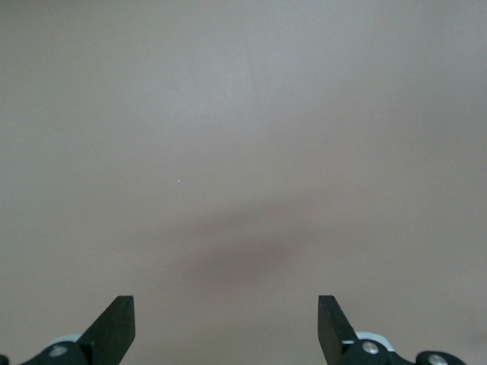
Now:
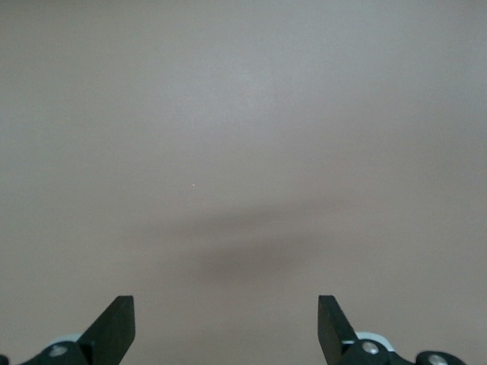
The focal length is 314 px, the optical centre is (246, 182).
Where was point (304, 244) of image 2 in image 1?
[296, 230]
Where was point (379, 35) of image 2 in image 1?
[353, 13]
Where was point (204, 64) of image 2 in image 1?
[178, 56]
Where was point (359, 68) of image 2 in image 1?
[335, 48]
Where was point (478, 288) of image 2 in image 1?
[472, 259]
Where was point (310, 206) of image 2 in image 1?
[299, 192]
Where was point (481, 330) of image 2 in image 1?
[479, 300]
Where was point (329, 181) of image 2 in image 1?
[315, 165]
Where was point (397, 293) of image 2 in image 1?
[393, 272]
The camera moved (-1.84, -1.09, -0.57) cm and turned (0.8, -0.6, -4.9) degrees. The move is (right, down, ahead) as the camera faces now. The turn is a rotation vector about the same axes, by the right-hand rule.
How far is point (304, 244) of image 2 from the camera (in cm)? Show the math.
Match in image 1: (296, 230)
Lens distortion: small
Without the rotation = (296, 230) rotated by (-0.8, 0.6, 4.9) degrees = (295, 239)
Disparity in x = 295 - 304 = -9 px, too small to triangulate
Depth: about 60.0 cm
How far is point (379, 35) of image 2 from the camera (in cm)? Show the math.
Match in image 1: (353, 13)
Lens distortion: small
Without the rotation = (353, 13) rotated by (-0.8, 0.6, 4.9) degrees = (370, 28)
Disparity in x = 370 - 379 = -9 px, too small to triangulate
Depth: about 54.6 cm
